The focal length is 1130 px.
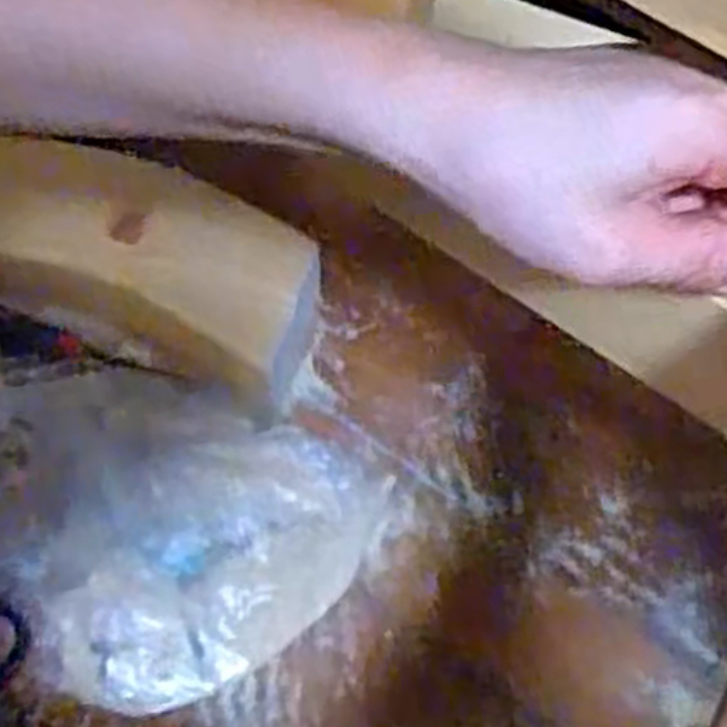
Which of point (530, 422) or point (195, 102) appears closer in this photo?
point (195, 102)

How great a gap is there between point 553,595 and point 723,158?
19.32 inches

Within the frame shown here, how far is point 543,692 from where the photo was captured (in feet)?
2.352

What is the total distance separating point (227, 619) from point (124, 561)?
74 mm

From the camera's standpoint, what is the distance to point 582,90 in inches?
11.83

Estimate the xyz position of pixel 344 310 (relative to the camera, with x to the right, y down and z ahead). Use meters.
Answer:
(-0.014, -0.039, 0.822)

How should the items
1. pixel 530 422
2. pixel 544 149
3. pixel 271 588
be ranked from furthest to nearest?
pixel 530 422 > pixel 271 588 > pixel 544 149

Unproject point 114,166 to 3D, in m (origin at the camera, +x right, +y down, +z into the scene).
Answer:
(-0.179, -0.141, 0.806)

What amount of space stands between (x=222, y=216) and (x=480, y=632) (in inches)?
12.92

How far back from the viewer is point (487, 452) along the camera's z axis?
30.58 inches

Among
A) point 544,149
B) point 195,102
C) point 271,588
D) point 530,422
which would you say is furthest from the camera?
point 530,422

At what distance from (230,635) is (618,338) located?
0.385 m

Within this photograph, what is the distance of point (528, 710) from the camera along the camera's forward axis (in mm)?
712

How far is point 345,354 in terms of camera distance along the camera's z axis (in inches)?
32.21

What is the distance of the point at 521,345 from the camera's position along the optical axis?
795 mm

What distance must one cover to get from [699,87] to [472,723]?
1.663 ft

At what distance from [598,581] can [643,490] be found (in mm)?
69

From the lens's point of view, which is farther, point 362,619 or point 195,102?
point 362,619

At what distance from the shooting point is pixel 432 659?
0.725 metres

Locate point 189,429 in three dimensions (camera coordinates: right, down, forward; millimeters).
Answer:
(-119, 45, 777)

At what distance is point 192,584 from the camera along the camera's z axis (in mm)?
702

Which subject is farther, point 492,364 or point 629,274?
point 492,364

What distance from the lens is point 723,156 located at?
29.6 centimetres
